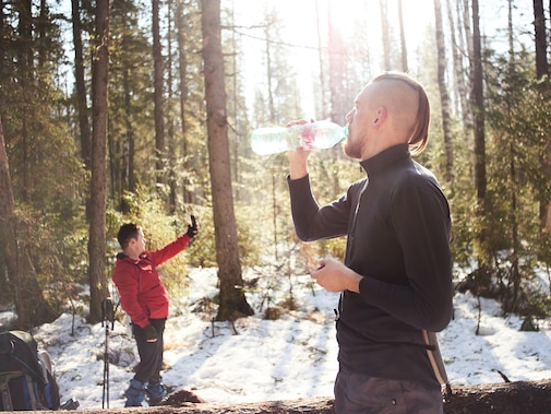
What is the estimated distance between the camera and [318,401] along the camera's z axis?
3414 mm

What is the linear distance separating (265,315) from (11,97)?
24.8ft

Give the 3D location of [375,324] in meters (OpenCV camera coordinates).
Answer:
(0.38, 0.45, 1.75)

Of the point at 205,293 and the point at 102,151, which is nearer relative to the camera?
the point at 102,151

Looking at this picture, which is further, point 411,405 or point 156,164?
point 156,164

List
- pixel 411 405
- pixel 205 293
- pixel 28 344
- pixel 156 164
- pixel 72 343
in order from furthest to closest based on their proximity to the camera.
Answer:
1. pixel 156 164
2. pixel 205 293
3. pixel 72 343
4. pixel 28 344
5. pixel 411 405

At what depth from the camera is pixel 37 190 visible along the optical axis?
12.0m

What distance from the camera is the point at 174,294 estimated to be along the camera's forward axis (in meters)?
9.14

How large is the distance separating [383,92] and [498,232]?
299 inches

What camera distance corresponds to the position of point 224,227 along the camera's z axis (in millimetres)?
9065

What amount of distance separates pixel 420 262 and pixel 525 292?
8369 millimetres

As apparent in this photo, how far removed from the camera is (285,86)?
45.3 metres

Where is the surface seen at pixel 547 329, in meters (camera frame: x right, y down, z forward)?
(4.50, 2.03, 7.50)

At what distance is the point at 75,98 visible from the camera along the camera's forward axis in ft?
54.9

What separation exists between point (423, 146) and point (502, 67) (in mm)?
8918

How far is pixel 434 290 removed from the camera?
1.55 m

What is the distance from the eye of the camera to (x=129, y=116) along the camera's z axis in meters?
20.1

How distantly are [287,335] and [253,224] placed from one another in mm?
4824

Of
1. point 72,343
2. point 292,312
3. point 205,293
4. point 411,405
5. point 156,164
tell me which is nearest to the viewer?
point 411,405

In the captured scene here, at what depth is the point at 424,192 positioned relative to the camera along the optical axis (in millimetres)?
1585

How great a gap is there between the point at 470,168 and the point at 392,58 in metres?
36.9

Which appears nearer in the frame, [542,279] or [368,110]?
[368,110]

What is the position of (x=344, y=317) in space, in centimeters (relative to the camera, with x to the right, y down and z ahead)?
(28, 45, 190)
